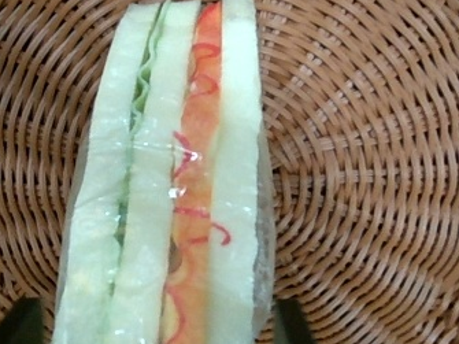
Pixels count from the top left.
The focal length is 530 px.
<question>how far left-right is the round wicker basket at pixel <418, 126> relative to the hand
A: 3.8 inches to the right
B: 3.8 inches to the left</question>
<answer>A: 3.8 inches to the right</answer>
<question>What translation of the gripper, in its own frame, lands the fingertips on the wrapped sandwich at pixel <170, 252>?
A: 0.2 inches to the right, 1.2 inches up and 1.0 inches back
B: 0.2 inches to the right, 1.2 inches down and 1.0 inches back</question>
<answer>A: 0.2 inches to the right, 1.2 inches up and 1.0 inches back</answer>
<question>What forward advance puts the fingertips level with the round wicker basket at pixel <418, 126>?
A: 1.0 inches
B: 1.9 inches</question>
<answer>B: 1.9 inches</answer>
